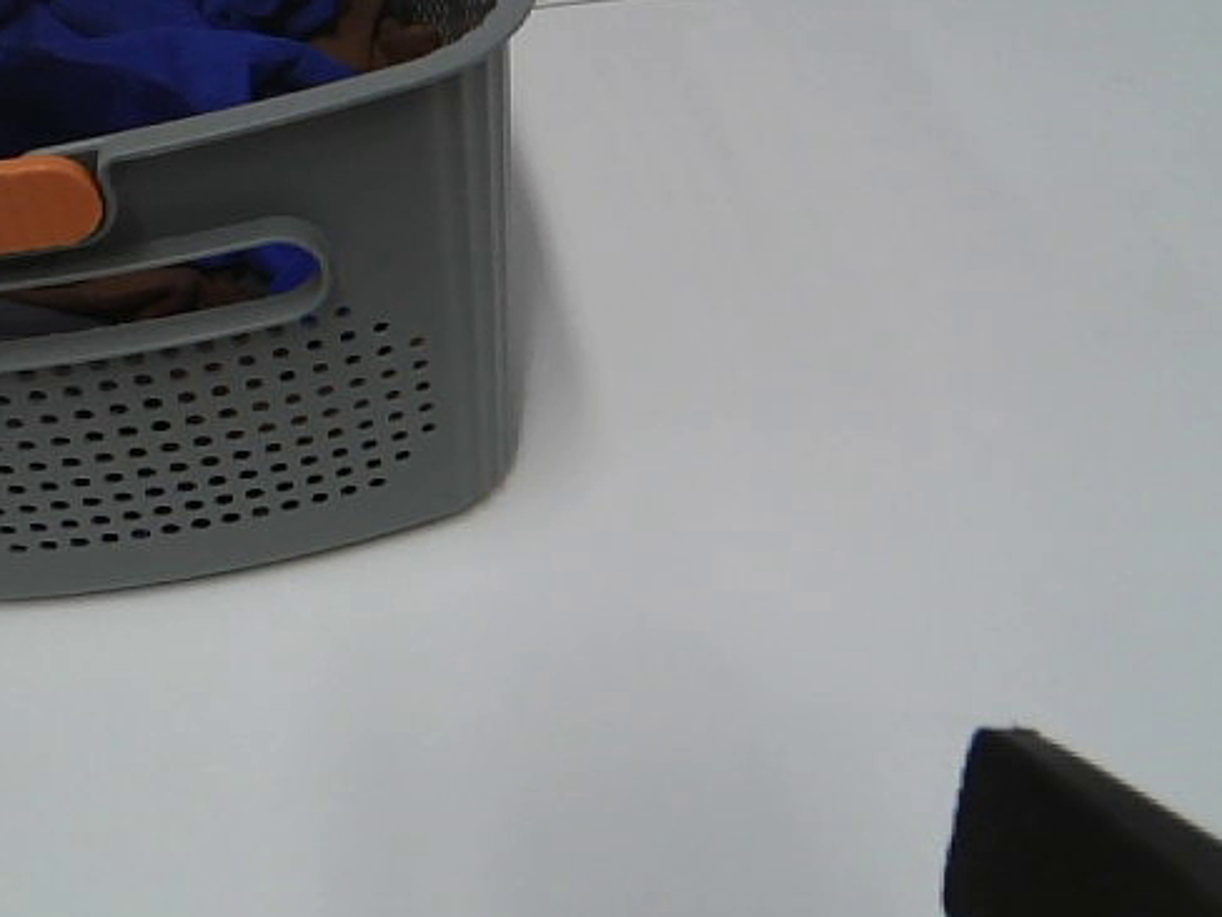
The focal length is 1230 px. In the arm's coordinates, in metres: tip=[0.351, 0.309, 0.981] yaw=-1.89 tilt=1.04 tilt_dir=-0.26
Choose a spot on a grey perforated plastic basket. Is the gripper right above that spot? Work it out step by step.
Grey perforated plastic basket: at (196, 429)
Going straight down, the gripper lands: below the picture
Error right in the picture ≈ -0.098 m
Error up in the picture ≈ 0.207 m
Picture right, in the arm's axes = (cos(yaw), sin(yaw)) = (cos(-1.89), sin(-1.89)) = (-0.314, -0.949)
Picture up, in the arm's axes = (-sin(yaw), cos(yaw)) = (0.949, -0.314)
Move = error right × picture right + error up × picture up = -0.098 × (-0.314, -0.949) + 0.207 × (0.949, -0.314) = (0.227, 0.028) m
Goal = tip + move = (0.351, 0.309) + (0.227, 0.028) = (0.578, 0.337) m
Length of the move = √(0.227² + 0.028²) = 0.229 m
Lined up (within 0.02 m)? 0.229 ≥ 0.02, so no
